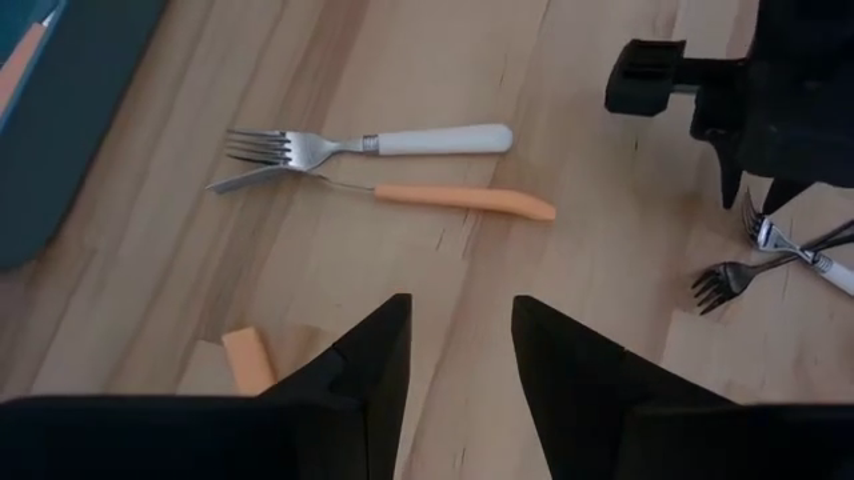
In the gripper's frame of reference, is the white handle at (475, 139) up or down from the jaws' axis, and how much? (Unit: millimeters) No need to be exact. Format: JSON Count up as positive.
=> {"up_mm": 25}
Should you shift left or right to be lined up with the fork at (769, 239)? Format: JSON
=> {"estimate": "right"}
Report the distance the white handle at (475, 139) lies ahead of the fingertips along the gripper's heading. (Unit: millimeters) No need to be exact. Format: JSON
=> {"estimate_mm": 179}
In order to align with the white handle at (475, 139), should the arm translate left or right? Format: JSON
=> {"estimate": "right"}
